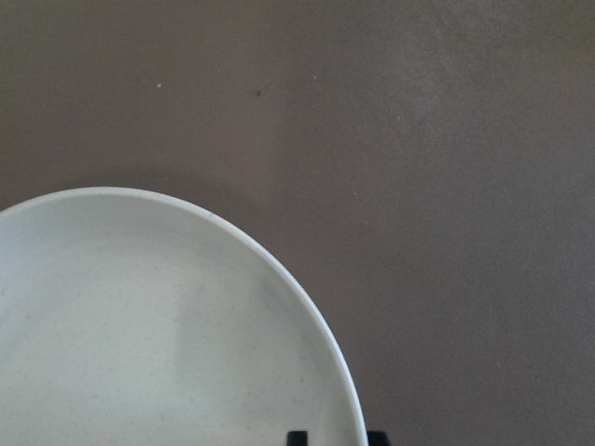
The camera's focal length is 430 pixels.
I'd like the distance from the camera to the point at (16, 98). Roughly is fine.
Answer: Around 21 centimeters.
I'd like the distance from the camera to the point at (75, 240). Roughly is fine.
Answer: Around 18 centimeters.
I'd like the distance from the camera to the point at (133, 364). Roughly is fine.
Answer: Around 18 centimeters.
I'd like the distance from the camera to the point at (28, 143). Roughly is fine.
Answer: Around 20 centimeters.
